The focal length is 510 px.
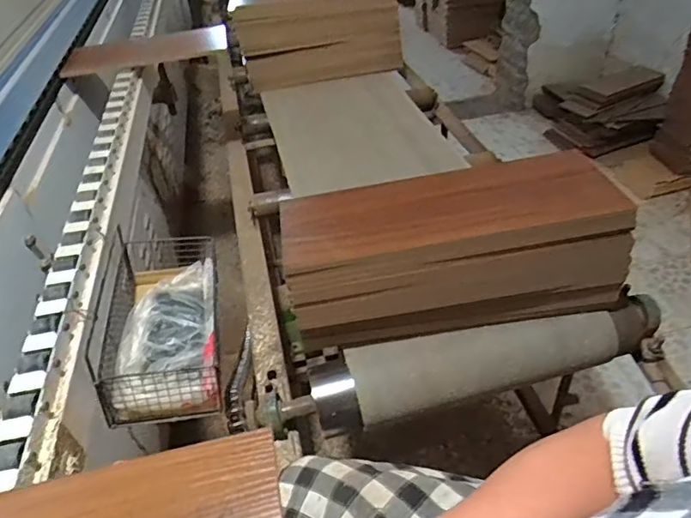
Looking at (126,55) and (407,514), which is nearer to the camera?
(407,514)

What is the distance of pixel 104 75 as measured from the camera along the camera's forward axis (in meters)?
1.287

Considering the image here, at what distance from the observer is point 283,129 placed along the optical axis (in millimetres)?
1304

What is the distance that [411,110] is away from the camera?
1.422m

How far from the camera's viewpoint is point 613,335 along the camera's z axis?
779 millimetres

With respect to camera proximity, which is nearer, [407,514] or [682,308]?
[407,514]

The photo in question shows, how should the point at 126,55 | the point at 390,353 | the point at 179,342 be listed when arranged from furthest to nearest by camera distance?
the point at 126,55
the point at 390,353
the point at 179,342

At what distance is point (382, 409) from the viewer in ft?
2.374

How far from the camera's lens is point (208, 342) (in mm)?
674

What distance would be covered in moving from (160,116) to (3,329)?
1.562m

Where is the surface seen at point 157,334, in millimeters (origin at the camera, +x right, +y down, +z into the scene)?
(-257, 103, 694)

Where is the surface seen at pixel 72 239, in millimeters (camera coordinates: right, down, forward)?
(-347, -25, 644)

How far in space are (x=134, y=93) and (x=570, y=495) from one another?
107.1 cm

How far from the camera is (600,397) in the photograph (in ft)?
5.012

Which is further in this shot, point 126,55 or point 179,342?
point 126,55

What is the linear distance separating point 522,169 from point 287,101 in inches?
27.31

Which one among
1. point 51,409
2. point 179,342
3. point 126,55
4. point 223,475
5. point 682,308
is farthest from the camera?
point 682,308

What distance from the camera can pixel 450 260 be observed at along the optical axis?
0.683 m

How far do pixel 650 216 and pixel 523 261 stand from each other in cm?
207.7

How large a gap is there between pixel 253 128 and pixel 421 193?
35.34 inches

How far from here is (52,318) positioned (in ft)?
1.750

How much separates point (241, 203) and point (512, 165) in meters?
0.663

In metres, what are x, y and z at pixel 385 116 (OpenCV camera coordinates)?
(0.104, -0.367, 1.303)
